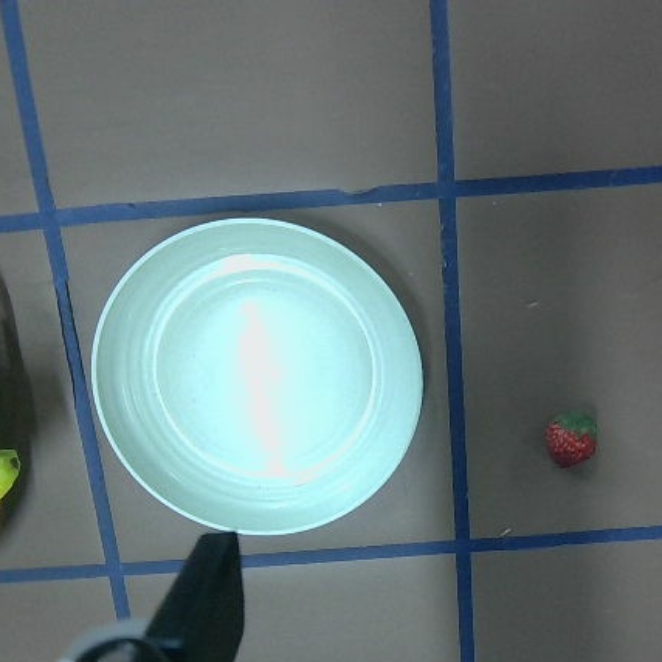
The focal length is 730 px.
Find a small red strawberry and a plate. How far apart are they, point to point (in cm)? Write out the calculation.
Small red strawberry: at (571, 433), depth: about 44.9 cm
Plate: at (258, 360), depth: about 45.1 cm
Gap across the image: about 19.9 cm
Depth gap = 45.1 - 44.9 = 0.2 cm
Total distance = sqrt(gap across the image^2 + depth gap^2) = sqrt(19.9^2 + 0.2^2) = 19.9 cm
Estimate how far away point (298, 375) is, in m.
0.45
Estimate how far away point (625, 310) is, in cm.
45.3
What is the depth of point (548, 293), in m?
0.45
